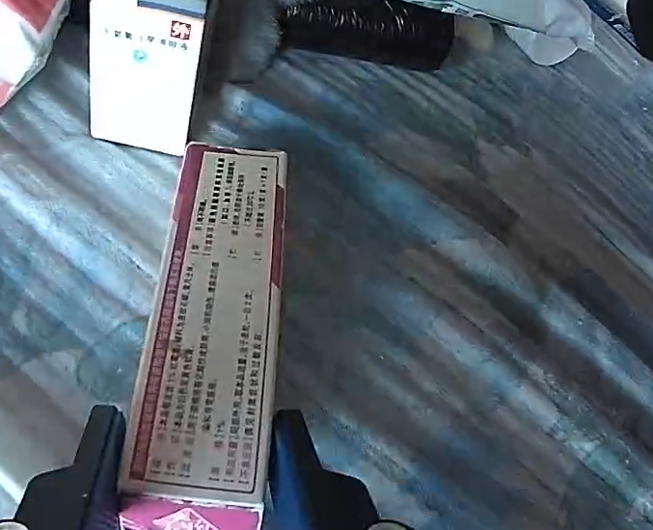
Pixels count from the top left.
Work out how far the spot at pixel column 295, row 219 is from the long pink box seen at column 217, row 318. around 5.8 centimeters
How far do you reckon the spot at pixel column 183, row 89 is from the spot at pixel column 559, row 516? around 15.7 centimeters
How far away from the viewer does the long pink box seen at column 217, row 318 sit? around 12.6 centimeters
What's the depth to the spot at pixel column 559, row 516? around 14.4 centimeters
